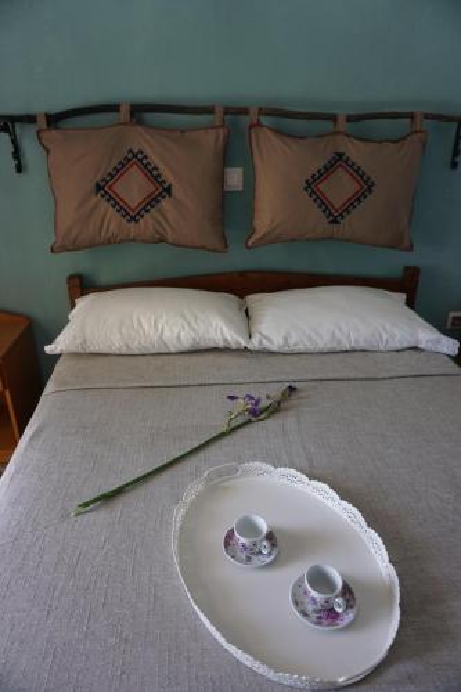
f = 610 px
- the wooden bed post at (411, 284) how wide
Answer in a sentence.
- A grasp on the wooden bed post at (411, 284) requires a jaw opening of about 0.07 metres.
- The white pillow at (339, 323) and the wooden bed post at (411, 284): which one is nearer to the camera? Answer in a sentence.
- Comparing how far the white pillow at (339, 323) and the wooden bed post at (411, 284) are from the camera, the nearer is the white pillow.
- How long is the white pillow at (339, 323) please? Answer in a sentence.
- Measured along its longest side, the white pillow at (339, 323) is about 0.72 metres.
- The length of the brown cushion cover at (137, 186) is what? Answer in a sentence.
- The estimate for the length of the brown cushion cover at (137, 186) is 0.57 metres.
- Which is farther away in this picture, the wooden bed frame or the brown cushion cover at (137, 186)? Answer in a sentence.
- From the camera's viewpoint, the farther of the wooden bed frame and the brown cushion cover at (137, 186) is the wooden bed frame.
